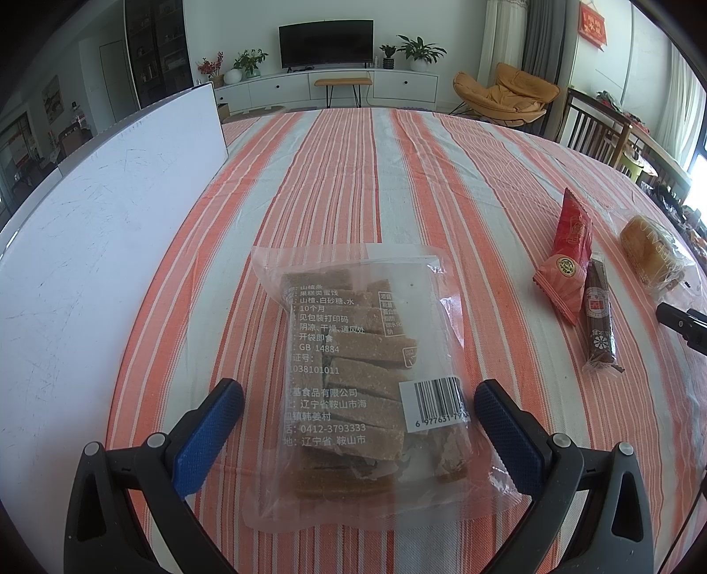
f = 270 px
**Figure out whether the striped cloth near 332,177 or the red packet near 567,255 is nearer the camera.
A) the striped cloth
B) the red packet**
B

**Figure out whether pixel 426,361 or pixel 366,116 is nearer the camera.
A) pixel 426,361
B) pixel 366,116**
A

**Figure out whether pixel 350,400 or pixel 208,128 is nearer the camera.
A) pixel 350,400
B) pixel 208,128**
A

